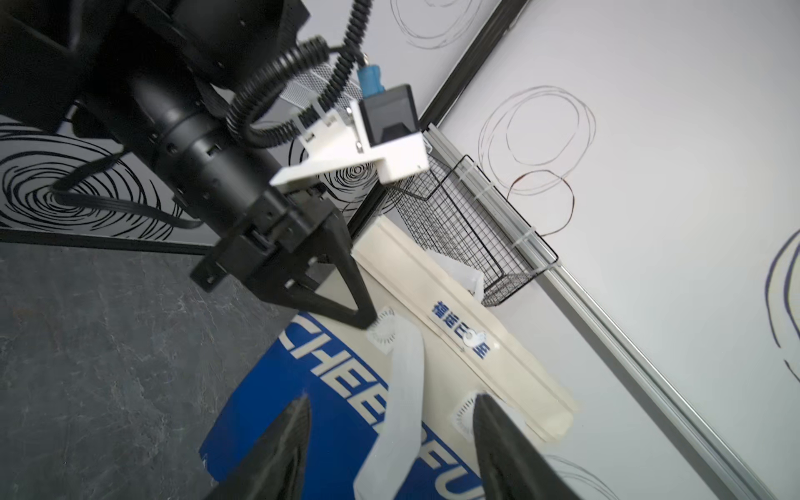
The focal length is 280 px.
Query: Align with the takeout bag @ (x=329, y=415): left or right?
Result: left
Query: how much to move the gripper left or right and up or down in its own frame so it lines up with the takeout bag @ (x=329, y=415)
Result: 1.9 in left, 4.3 in down
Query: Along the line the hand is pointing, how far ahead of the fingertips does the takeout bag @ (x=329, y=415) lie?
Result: around 2.9 in
